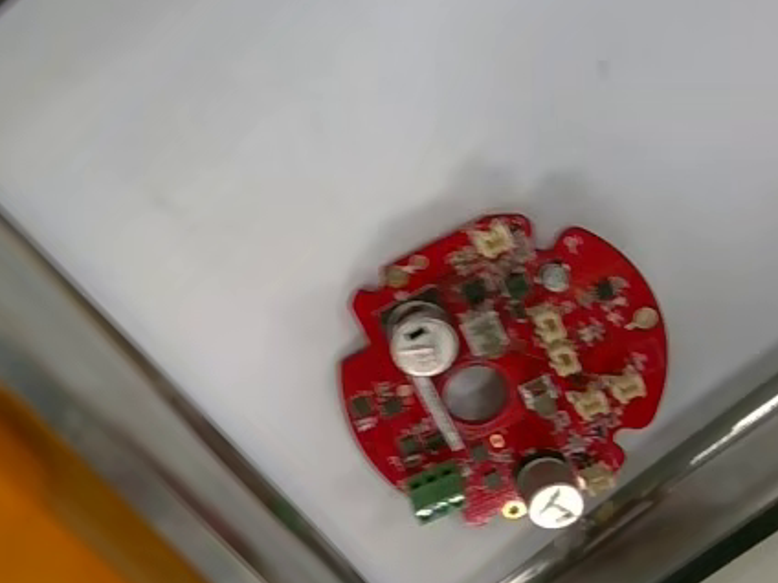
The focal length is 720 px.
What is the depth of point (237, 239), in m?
0.187
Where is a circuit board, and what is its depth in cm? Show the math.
Pixel: (468, 362)
Edge pixels: (359, 446), (653, 300)
Apparent size = sqrt((653 - 359)**2 + (446 - 300)**2) = 328 px
True size ~ 9.0 cm
Distance from the camera = focal length * true size / apparent size = 720 * 9.0 / 328 = 19.8 cm
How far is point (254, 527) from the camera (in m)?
0.204
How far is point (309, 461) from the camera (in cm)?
21.3
